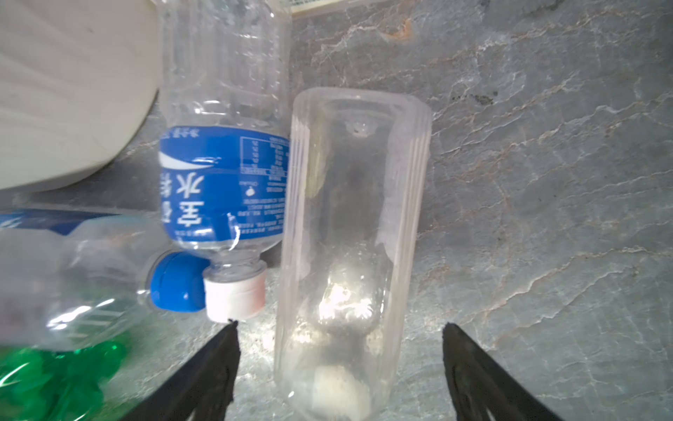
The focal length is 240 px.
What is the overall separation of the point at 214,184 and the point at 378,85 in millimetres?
114

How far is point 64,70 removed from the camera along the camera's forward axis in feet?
0.37

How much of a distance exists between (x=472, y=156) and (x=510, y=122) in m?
0.03

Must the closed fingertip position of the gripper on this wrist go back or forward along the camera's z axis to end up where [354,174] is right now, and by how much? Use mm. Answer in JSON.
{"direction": "forward", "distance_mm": 63}

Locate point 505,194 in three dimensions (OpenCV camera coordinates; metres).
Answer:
(0.105, -0.005, 0.150)

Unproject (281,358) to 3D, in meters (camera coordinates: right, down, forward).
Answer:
(-0.026, 0.065, 0.105)

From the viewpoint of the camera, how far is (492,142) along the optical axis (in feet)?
0.49

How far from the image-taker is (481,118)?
150 millimetres

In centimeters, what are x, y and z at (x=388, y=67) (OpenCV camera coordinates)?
(3.1, -8.2, 15.3)

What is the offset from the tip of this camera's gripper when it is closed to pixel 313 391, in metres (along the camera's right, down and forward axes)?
(-0.010, 0.025, 0.007)

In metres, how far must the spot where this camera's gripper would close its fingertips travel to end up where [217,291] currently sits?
0.07

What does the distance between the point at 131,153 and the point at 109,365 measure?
13.5 centimetres

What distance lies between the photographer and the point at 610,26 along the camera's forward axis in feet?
0.47

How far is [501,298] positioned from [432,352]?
2.18 inches

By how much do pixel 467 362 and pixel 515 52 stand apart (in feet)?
0.55

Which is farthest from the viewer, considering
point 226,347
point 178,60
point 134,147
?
point 134,147

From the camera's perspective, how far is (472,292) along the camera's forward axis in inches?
6.06

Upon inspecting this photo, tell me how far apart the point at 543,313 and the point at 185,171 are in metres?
0.22

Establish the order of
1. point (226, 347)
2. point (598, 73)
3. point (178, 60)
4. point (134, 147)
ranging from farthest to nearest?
point (134, 147) → point (598, 73) → point (178, 60) → point (226, 347)

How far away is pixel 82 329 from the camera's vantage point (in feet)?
0.40

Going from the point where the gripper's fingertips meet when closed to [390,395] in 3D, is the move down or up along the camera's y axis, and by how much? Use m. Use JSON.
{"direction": "down", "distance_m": 0.073}

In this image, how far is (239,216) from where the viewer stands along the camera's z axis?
0.340 ft

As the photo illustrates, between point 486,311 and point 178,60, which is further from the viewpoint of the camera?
point 486,311

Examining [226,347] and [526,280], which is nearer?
[226,347]

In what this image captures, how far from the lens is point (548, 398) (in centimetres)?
15.3

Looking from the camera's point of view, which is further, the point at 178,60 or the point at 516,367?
the point at 516,367

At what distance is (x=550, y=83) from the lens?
146 millimetres
